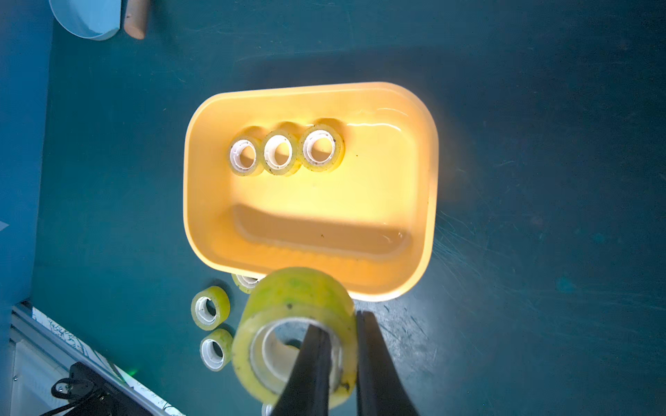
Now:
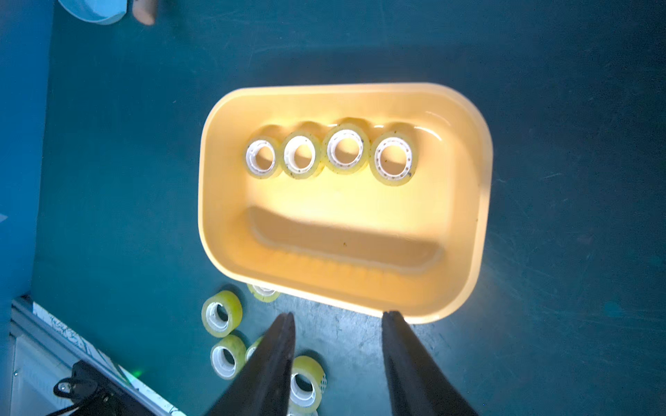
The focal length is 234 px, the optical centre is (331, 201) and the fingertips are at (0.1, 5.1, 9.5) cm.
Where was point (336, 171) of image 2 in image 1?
[311, 168]
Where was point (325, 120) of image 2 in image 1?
[301, 120]
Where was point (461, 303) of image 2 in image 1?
[417, 279]
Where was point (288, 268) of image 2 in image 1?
[270, 259]
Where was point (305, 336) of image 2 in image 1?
[288, 325]
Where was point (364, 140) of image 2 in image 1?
[336, 139]
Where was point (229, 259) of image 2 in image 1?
[214, 253]
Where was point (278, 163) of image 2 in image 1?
[259, 160]
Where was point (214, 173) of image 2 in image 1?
[198, 172]
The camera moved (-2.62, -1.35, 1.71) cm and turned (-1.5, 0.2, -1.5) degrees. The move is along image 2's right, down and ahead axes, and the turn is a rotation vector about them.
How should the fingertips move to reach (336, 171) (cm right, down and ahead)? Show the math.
In image 1: (311, 168)
Lens distortion: small
With the camera's turn undone = (311, 168) rotated by (1.5, -0.2, 1.5) degrees = (311, 161)
Parallax in x = 311 - 336 = -25 px
Pixels from centre = 311 - 331 = -20 px
Depth = (focal length · move right - pixels from centre · move ahead) / parallax = (234 · (-2.62) - (-20) · 1.71) / (-25) = (-613.08 - (-34.2)) / (-25) = -578.88 / (-25) = 23.2 cm
Right of the camera ≈ 0.5 cm
Down from the camera ≈ -2.8 cm
From the fingertips = (right, down, depth) - fingertips = (0.5, -2.8, 23.2) - (0.1, 5.1, 9.5) = (0.4, -7.9, 13.7) cm
If I closed now, would that point be between the fingertips? no
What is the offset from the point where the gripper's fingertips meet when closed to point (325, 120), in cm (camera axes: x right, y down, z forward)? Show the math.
In image 1: (301, 120)
Lens distortion: small
With the camera's turn undone = (301, 120) rotated by (1.5, -0.2, 1.5) degrees = (302, 112)
Parallax in x = 302 - 325 = -23 px
Pixels from centre = 302 - 331 = -29 px
Depth = (focal length · move right - pixels from centre · move ahead) / parallax = (234 · (-2.62) - (-29) · 1.71) / (-23) = (-613.08 - (-49.59)) / (-23) = -563.49 / (-23) = 24.5 cm
Right of the camera ≈ -0.6 cm
Down from the camera ≈ -8.0 cm
From the fingertips = (right, down, depth) - fingertips = (-0.6, -8.0, 24.5) - (0.1, 5.1, 9.5) = (-0.7, -13.1, 15.0) cm
If I closed now, would that point be between the fingertips? no
